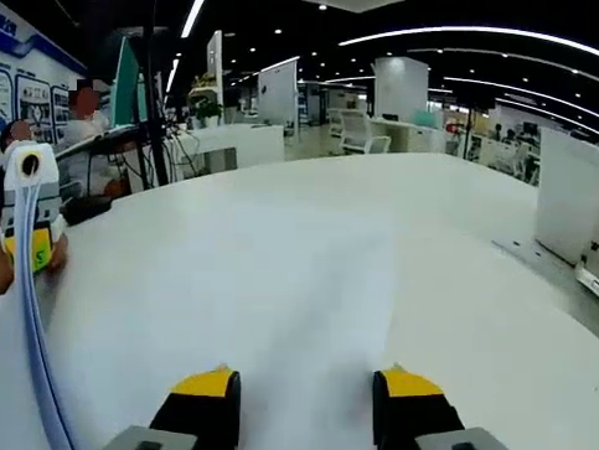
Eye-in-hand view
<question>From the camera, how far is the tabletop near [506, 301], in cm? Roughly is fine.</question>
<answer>Seen from the camera, the tabletop near [506, 301] lies at a depth of 16cm.</answer>
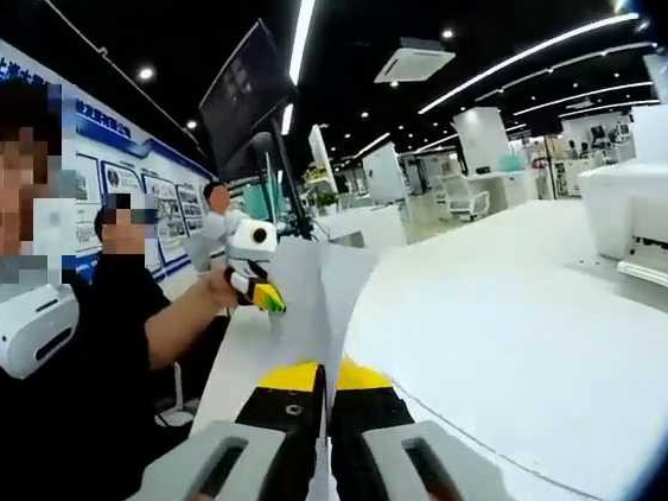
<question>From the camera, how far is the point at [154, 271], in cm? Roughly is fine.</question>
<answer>Seen from the camera, the point at [154, 271] lies at a depth of 200cm.</answer>
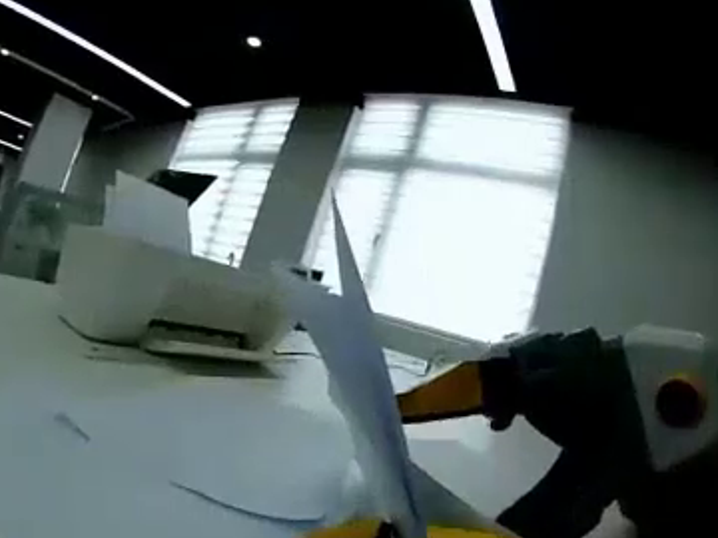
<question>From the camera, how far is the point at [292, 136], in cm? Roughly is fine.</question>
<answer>Seen from the camera, the point at [292, 136] lies at a depth of 365cm.</answer>
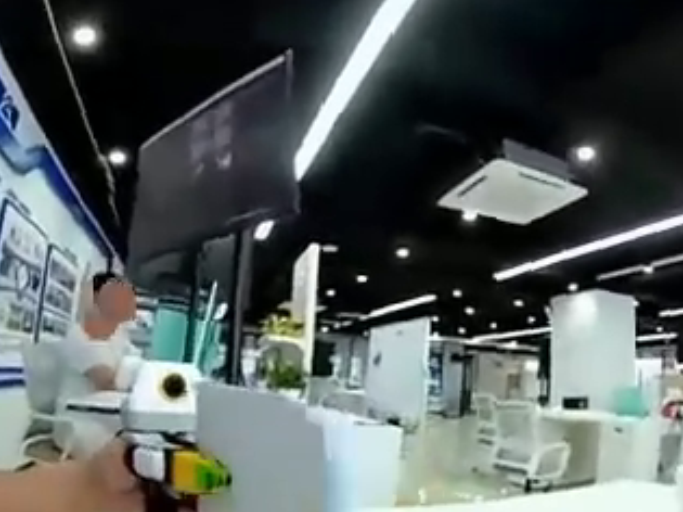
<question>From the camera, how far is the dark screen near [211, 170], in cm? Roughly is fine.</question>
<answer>Seen from the camera, the dark screen near [211, 170] lies at a depth of 99cm.</answer>
